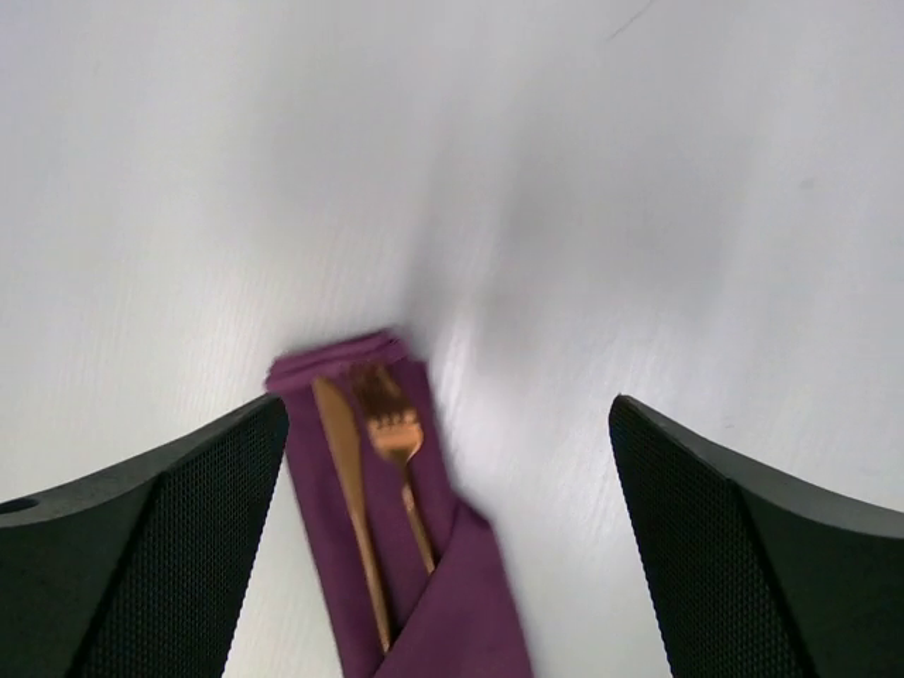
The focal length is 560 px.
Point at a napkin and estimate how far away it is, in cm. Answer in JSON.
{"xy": [456, 629], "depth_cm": 27.8}
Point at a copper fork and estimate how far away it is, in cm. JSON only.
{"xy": [393, 427], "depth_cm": 28.1}
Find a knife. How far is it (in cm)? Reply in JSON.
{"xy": [336, 417], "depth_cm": 28.0}
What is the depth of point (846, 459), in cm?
27.1
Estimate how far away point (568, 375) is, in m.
0.280
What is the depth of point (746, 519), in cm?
8.3
